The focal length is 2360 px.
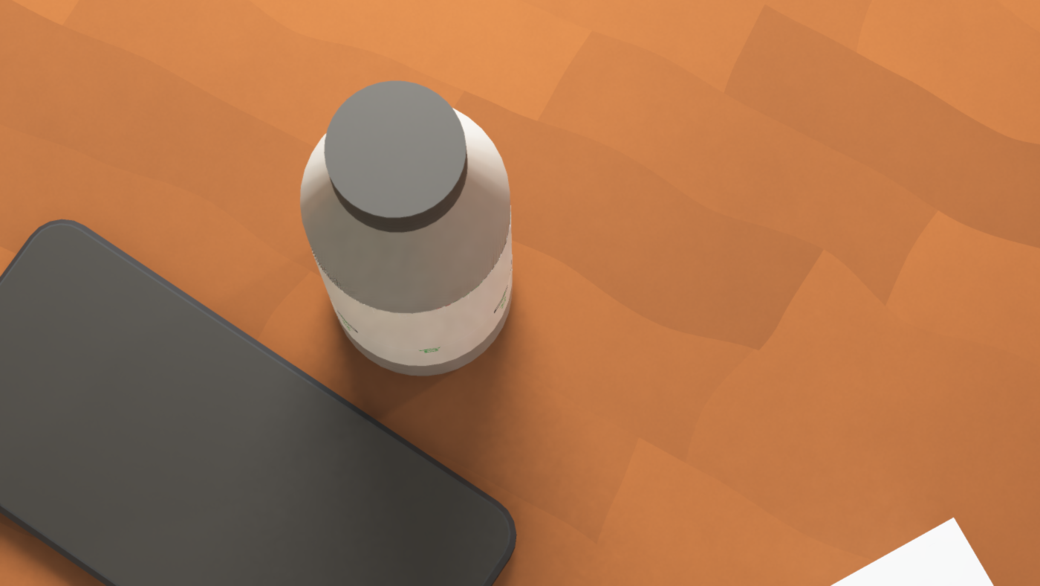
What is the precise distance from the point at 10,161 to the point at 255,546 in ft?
0.414

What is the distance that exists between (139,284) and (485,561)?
117 millimetres

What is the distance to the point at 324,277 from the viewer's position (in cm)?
55.6

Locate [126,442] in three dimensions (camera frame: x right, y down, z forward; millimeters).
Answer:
(-102, 39, 611)

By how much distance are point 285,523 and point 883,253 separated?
174mm

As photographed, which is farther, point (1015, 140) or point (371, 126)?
point (1015, 140)

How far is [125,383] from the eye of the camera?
61.5 cm

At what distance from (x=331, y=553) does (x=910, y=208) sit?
0.589ft

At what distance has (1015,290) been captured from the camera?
62.8 cm

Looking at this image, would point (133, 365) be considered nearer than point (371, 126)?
No

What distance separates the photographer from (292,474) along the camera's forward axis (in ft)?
1.999

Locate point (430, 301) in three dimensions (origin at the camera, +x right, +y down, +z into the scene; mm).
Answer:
(-20, 2, 536)

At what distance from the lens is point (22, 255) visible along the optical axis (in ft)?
2.041

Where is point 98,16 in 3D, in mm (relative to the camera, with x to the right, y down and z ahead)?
(-115, -76, 645)

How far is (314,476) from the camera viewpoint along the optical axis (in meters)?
0.609

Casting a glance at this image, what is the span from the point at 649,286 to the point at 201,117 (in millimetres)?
130

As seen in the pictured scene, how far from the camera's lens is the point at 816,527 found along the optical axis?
0.614 m

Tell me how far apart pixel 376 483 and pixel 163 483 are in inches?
2.17

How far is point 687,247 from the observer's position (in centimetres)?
63.0

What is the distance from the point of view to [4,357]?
0.616 m
